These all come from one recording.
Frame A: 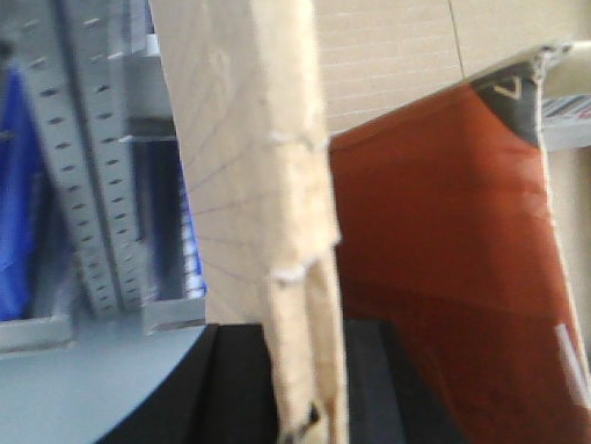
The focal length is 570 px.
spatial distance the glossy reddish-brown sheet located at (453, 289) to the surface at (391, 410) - 9.0 centimetres
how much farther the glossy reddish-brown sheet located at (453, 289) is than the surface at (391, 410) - 8.4 centimetres
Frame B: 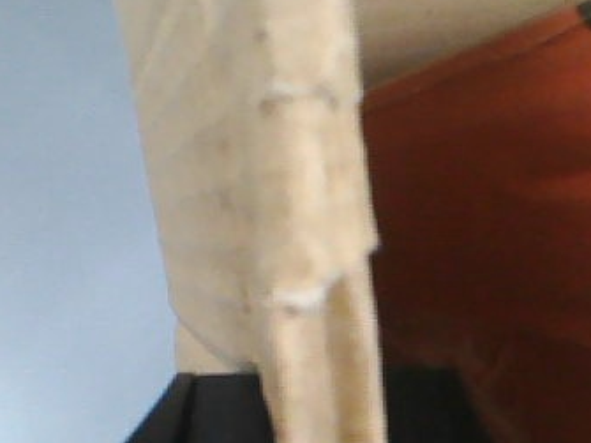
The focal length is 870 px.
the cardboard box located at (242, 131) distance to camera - 7.7 centimetres
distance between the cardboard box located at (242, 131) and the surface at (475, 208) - 9.1 centimetres
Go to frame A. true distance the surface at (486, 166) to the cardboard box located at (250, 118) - 7.8 centimetres
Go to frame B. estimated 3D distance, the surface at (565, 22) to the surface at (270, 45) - 6.9 centimetres
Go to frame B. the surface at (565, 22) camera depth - 12.3 centimetres
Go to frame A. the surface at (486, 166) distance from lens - 14.0 centimetres
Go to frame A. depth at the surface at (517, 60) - 13.2 centimetres
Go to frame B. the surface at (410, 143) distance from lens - 18.2 centimetres
